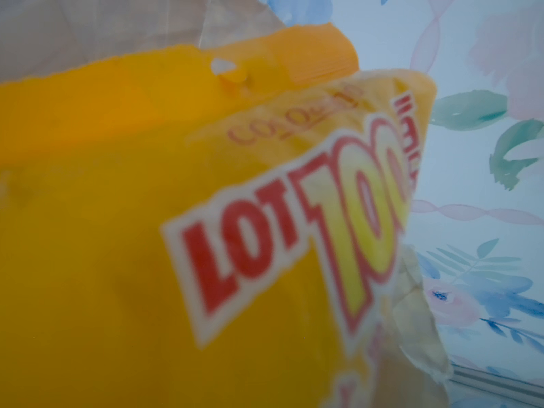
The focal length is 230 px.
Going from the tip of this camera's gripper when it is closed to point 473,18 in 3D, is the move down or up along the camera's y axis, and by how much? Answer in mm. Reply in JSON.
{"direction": "up", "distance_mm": 221}

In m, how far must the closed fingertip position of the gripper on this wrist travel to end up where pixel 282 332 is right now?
0.018

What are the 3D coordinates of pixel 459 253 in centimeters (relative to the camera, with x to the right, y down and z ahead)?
(31.2, 7.8, 41.7)

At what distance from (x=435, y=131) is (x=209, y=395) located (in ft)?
1.225

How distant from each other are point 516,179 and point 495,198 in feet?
0.108

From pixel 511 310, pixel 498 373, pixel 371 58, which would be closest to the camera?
pixel 371 58

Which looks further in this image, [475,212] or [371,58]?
[475,212]

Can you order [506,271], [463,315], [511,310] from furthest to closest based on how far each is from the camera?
1. [463,315]
2. [511,310]
3. [506,271]

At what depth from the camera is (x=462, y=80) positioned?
0.917ft

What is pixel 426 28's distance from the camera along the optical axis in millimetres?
266

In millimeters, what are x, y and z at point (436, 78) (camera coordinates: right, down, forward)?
(190, -137, 287)

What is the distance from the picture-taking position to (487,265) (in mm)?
406

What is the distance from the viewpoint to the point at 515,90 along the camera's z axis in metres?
0.266

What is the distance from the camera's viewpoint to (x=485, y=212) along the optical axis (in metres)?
0.357

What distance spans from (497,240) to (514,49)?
0.813 feet

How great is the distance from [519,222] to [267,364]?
0.428m

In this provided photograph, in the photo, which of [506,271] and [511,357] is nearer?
[506,271]

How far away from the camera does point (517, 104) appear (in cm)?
27.2

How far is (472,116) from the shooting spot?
11.63 inches

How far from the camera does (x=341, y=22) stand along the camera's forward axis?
295 millimetres

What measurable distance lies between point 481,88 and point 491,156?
8.4 cm

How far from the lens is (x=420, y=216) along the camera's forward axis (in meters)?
0.410

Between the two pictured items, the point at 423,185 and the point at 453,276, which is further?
the point at 453,276

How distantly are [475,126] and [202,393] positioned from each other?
37.8 centimetres

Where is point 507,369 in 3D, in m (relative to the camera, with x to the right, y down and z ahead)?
(0.486, 0.321, 0.529)

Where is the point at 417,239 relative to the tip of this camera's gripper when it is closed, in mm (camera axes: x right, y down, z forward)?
(270, 10, 349)
